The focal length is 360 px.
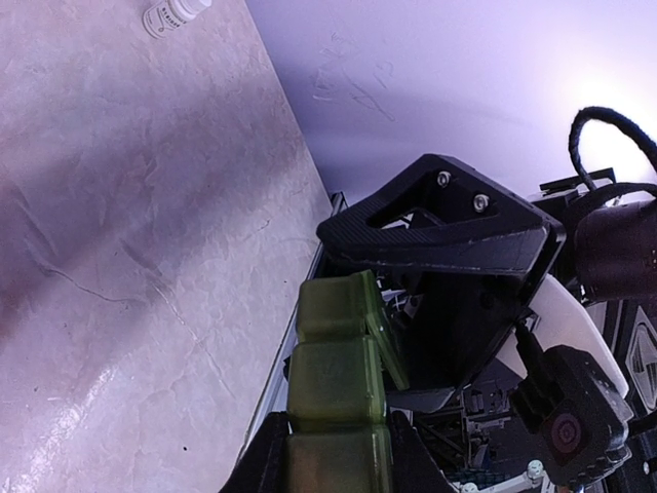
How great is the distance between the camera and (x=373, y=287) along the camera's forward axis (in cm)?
11.1

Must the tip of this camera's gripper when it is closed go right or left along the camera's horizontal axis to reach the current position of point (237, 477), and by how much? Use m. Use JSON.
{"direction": "left", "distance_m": 0.020}

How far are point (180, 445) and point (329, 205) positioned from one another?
1.600 feet

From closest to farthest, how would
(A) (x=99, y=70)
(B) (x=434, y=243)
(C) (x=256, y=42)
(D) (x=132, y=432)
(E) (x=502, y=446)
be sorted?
(B) (x=434, y=243), (D) (x=132, y=432), (A) (x=99, y=70), (C) (x=256, y=42), (E) (x=502, y=446)

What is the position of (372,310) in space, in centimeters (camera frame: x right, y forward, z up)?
(1.2, 10.4, -1.9)

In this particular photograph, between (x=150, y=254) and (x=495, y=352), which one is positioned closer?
(x=495, y=352)

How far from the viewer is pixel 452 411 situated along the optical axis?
330.5 cm

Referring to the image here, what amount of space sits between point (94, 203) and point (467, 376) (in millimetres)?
230

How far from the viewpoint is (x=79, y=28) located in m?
0.185

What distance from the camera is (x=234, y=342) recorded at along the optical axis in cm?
29.5

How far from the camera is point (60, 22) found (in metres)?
0.168

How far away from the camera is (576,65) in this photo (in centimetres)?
50.8

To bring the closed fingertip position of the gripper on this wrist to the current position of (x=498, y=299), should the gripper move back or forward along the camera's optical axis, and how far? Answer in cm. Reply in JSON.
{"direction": "forward", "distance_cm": 4.9}

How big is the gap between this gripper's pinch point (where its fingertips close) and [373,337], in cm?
2.8

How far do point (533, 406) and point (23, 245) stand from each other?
9.59 inches

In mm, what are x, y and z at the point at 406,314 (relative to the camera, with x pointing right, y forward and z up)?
(40, 187, -36)

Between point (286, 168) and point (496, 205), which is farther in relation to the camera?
point (286, 168)

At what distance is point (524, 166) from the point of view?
633 mm

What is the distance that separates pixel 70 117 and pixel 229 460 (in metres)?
0.269

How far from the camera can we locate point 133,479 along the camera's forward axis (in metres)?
0.160

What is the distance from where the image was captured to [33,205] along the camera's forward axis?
14.8cm

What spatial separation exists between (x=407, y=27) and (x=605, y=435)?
64.2 centimetres

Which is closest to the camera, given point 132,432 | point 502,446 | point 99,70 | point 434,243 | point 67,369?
point 434,243

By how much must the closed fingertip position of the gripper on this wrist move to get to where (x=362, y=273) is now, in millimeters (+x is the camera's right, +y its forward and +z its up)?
(9, 20, 42)

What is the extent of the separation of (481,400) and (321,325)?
410.0 cm

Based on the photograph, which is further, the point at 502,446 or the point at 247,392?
the point at 502,446

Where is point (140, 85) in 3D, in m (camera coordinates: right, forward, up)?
(-0.153, 0.246, 0.130)
